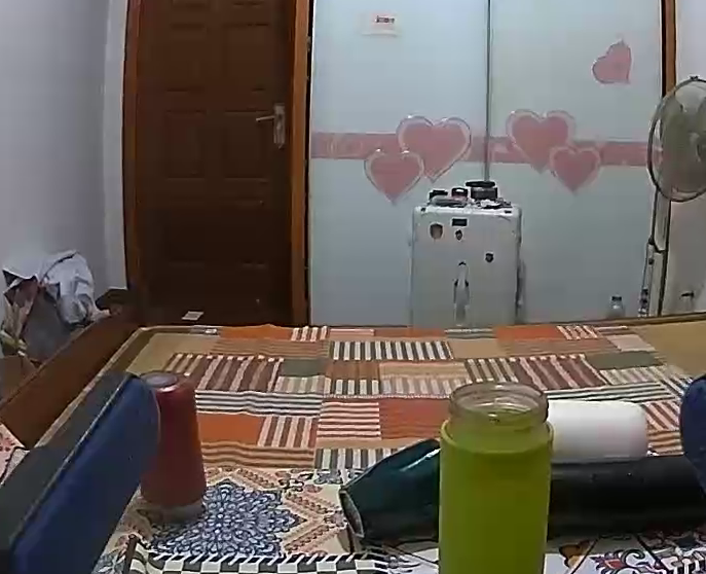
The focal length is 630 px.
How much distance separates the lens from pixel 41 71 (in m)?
2.125

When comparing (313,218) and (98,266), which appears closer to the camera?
(313,218)

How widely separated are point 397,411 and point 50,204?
1.826 metres

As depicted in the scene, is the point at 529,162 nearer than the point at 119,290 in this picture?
Yes

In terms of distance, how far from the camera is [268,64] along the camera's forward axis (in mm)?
2847

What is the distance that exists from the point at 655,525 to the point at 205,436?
790 millimetres

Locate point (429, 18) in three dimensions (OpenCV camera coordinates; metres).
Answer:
(0.284, -1.035, 2.274)

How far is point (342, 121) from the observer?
2.372 m

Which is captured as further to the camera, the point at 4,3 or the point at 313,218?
the point at 313,218

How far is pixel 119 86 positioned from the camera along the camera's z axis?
286.7 cm

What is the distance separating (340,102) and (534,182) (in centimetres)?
83.2

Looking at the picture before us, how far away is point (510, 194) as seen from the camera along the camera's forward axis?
95.50 inches

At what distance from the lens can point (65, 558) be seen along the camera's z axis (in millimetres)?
81

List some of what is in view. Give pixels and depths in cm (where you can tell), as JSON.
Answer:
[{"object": "dark green cup", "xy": [389, 495], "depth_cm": 47.6}, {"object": "red cup", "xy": [172, 443]}, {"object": "lime green cup", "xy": [493, 529], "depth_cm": 31.8}]

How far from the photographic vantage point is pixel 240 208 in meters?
2.999

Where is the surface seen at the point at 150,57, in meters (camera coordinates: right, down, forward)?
(-1.017, -1.087, 2.840)

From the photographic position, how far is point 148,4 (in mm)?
2783

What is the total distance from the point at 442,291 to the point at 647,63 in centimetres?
131.7
